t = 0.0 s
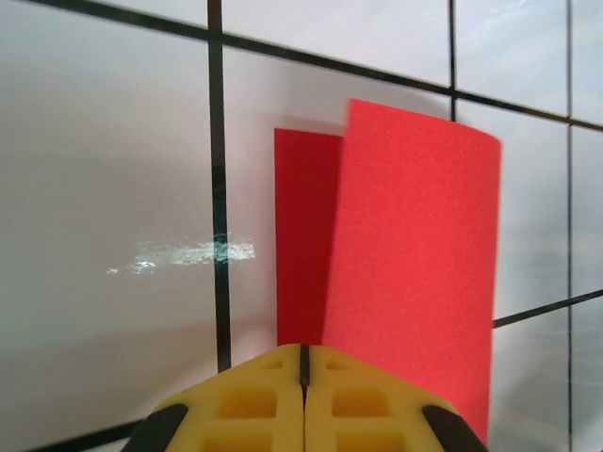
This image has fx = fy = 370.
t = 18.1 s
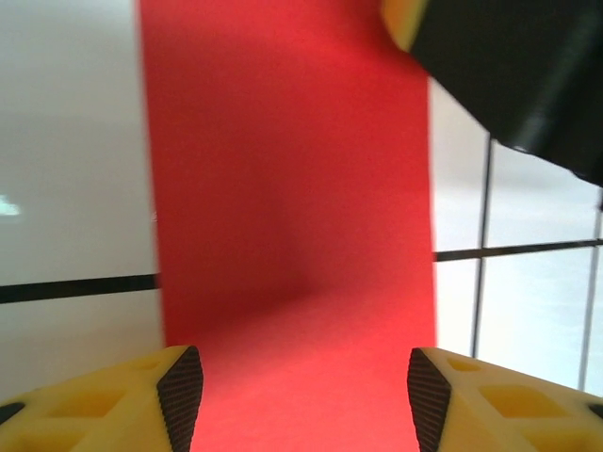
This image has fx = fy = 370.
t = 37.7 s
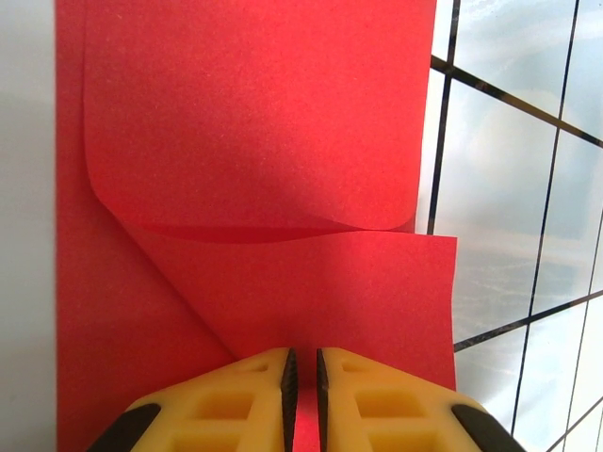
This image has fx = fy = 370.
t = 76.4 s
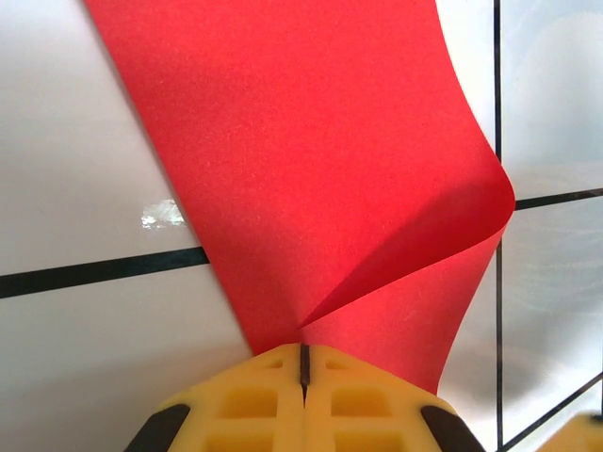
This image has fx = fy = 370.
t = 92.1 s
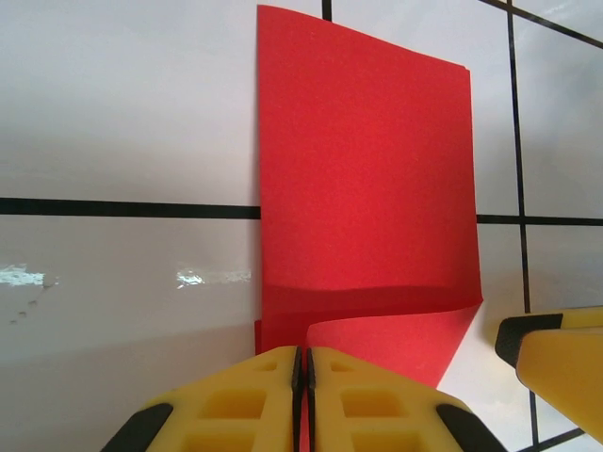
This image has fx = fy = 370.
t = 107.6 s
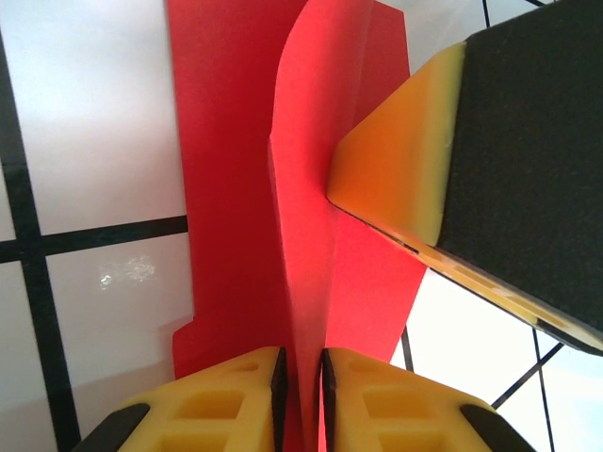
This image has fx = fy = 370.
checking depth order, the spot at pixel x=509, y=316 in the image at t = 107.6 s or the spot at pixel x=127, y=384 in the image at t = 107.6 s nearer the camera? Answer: The spot at pixel x=127, y=384 in the image at t = 107.6 s.
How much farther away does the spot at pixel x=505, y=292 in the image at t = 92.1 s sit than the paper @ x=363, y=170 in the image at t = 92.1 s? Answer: 29mm.
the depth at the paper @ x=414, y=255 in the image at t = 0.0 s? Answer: 121mm.
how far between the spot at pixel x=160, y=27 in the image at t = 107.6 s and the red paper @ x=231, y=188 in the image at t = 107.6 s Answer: 41mm.
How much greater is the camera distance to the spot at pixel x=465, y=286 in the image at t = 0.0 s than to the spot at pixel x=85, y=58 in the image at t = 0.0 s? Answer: 53mm.
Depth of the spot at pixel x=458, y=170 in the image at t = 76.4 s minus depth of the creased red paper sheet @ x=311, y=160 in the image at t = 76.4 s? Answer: 29mm.
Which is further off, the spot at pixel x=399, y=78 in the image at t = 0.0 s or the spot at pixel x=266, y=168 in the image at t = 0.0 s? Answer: The spot at pixel x=399, y=78 in the image at t = 0.0 s.
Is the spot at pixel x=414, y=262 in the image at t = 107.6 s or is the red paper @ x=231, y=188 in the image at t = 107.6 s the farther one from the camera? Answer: The spot at pixel x=414, y=262 in the image at t = 107.6 s.
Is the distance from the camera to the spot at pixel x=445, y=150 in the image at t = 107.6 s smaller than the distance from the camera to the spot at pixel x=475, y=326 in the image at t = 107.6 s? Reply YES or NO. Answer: YES.
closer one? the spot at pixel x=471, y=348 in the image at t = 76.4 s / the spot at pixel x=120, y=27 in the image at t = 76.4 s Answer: The spot at pixel x=120, y=27 in the image at t = 76.4 s.
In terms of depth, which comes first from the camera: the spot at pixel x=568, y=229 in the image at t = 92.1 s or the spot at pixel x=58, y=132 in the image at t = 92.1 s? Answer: The spot at pixel x=58, y=132 in the image at t = 92.1 s.
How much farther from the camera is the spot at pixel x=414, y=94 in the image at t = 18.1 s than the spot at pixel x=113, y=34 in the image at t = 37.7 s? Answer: 68mm.
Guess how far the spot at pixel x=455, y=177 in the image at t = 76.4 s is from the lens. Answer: 124mm.
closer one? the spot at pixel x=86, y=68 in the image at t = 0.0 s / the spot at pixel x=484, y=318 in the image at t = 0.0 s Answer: The spot at pixel x=86, y=68 in the image at t = 0.0 s.
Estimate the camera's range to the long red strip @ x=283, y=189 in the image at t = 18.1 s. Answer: 109mm.
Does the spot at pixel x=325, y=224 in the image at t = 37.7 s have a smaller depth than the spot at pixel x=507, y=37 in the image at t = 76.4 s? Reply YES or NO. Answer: YES.
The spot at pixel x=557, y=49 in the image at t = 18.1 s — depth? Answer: 67mm.
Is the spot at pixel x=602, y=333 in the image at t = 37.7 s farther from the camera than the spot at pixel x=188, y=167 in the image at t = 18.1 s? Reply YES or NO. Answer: YES.
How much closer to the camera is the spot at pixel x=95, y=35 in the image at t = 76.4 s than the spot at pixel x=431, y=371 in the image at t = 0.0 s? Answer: 59mm.
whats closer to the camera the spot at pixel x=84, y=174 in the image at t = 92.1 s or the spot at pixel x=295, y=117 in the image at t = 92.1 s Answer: The spot at pixel x=84, y=174 in the image at t = 92.1 s.
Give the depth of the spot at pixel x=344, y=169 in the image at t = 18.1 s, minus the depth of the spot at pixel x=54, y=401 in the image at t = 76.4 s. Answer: 49mm.
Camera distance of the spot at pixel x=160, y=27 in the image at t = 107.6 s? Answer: 88mm.
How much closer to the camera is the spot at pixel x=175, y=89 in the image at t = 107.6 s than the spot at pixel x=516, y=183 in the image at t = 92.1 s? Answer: 79mm.
